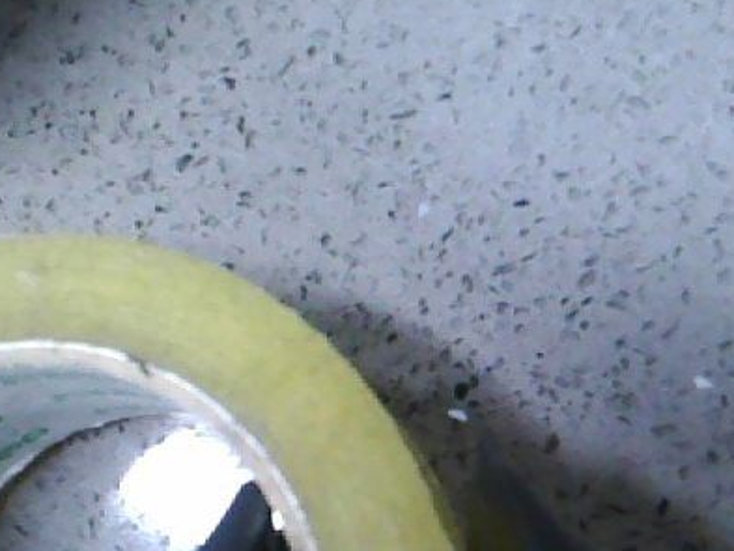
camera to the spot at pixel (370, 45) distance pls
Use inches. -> 7.0 inches
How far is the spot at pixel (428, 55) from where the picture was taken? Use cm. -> 17.6 centimetres
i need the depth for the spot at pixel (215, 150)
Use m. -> 0.177 metres
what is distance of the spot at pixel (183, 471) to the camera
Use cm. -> 16.4 centimetres
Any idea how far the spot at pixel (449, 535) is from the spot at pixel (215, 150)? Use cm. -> 9.7 centimetres
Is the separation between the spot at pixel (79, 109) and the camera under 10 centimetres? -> no
